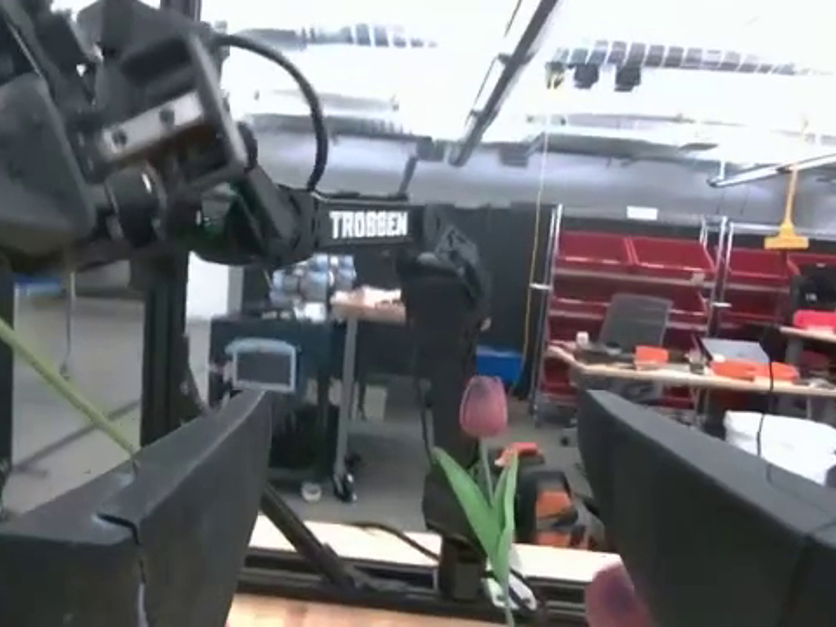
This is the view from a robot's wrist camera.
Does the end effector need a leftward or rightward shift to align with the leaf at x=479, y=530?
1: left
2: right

2

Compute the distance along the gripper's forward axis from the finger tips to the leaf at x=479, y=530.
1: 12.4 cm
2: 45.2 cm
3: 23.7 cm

3

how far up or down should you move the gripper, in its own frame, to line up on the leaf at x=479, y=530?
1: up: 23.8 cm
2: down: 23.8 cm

2

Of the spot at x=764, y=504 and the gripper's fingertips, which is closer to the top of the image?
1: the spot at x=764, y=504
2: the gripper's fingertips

2

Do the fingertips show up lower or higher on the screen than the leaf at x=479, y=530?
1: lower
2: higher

2

